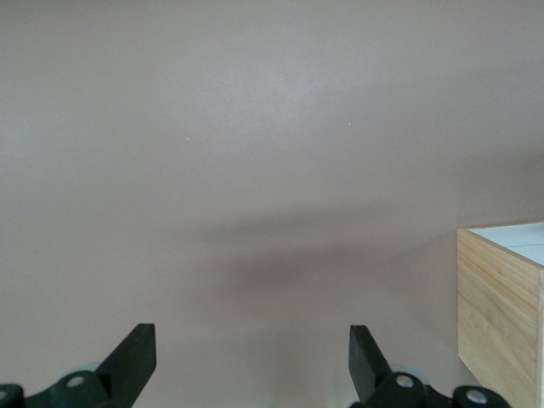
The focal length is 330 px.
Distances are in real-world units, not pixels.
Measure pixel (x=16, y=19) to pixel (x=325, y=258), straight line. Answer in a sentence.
It's about 25.7 inches.

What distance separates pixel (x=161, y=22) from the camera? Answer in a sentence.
Pixel (x=161, y=22) sits about 20.7 inches away.

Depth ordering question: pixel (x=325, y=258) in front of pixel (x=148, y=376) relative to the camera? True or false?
False.

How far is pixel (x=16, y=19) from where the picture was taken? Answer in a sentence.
Its depth is about 21.0 inches.

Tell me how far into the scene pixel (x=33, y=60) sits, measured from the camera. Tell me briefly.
Depth: 21.5 inches.

